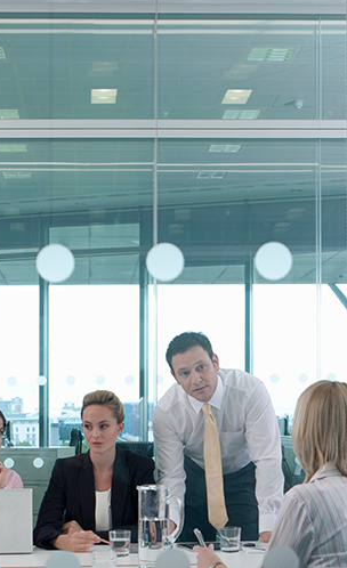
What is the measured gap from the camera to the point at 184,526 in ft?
7.26

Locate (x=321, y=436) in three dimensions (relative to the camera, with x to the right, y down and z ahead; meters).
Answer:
(0.39, 0.41, 1.85)

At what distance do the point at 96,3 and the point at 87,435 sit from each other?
1.35m

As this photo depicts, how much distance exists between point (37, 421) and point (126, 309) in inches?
18.6

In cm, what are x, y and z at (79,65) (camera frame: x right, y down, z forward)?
(-28, -64, 230)

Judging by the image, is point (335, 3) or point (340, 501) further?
point (335, 3)

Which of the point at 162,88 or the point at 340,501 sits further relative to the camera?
the point at 162,88

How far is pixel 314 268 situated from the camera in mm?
2055

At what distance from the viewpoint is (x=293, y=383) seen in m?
2.01

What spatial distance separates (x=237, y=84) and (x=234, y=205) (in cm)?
34

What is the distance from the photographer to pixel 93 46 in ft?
7.62

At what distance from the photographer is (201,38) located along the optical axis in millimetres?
2313

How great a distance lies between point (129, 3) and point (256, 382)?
122 centimetres

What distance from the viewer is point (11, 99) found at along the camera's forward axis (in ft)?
7.47

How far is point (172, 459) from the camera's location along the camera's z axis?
2307 millimetres

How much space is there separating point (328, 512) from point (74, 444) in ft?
3.24

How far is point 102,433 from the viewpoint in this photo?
2415mm

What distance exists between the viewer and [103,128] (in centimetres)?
229

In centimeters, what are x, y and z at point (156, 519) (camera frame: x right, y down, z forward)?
(-6, 79, 227)

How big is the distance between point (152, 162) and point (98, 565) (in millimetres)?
1264
